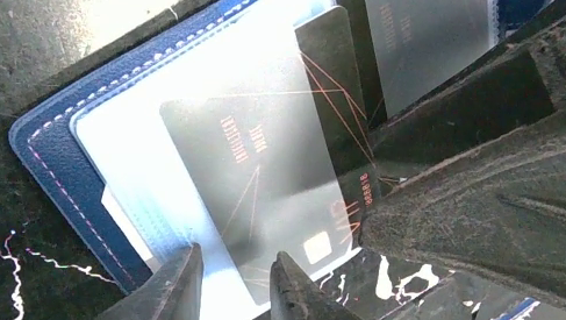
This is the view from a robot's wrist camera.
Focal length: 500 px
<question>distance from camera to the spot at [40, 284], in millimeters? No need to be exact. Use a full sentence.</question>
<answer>The spot at [40, 284] appears at a camera distance of 129 millimeters.</answer>
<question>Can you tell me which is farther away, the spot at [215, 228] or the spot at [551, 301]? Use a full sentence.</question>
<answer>As for the spot at [215, 228] and the spot at [551, 301], the farther away is the spot at [215, 228].</answer>
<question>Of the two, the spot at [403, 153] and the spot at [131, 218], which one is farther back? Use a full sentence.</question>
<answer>Of the two, the spot at [403, 153] and the spot at [131, 218], the farther is the spot at [403, 153].</answer>
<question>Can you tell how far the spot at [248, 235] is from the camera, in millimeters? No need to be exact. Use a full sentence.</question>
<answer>Looking through the camera, the spot at [248, 235] is about 151 millimeters away.</answer>
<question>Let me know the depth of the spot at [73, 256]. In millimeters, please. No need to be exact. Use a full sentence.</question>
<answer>The image puts the spot at [73, 256] at a depth of 132 millimeters.</answer>
